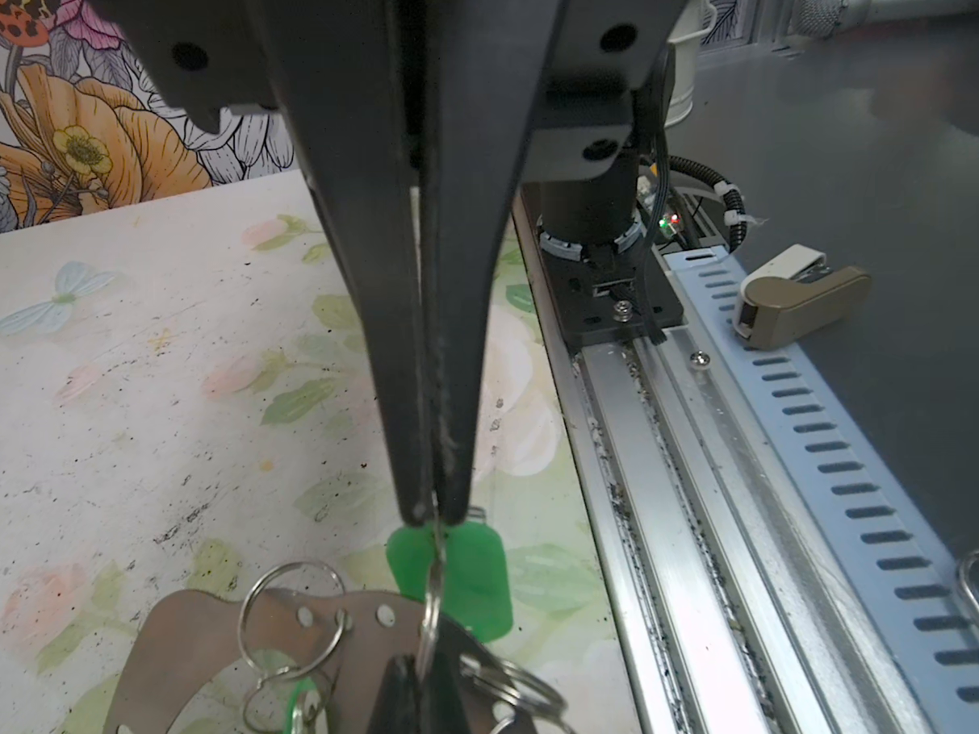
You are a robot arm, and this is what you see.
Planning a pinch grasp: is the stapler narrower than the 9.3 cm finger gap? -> yep
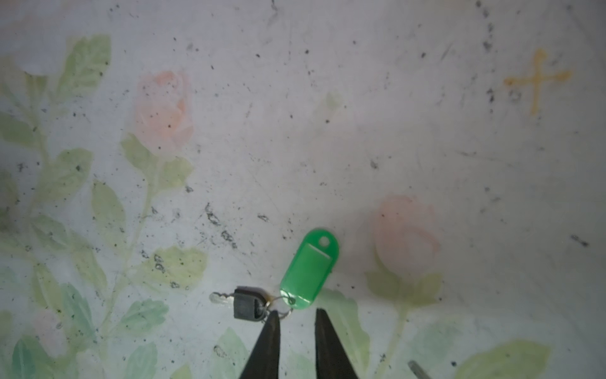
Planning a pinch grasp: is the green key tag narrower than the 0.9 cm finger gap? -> nope
